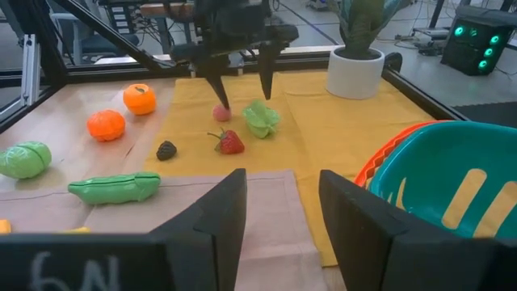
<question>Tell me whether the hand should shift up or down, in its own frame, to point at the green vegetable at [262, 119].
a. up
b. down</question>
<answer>b</answer>
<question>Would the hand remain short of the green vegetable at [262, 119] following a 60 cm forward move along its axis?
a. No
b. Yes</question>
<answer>a</answer>
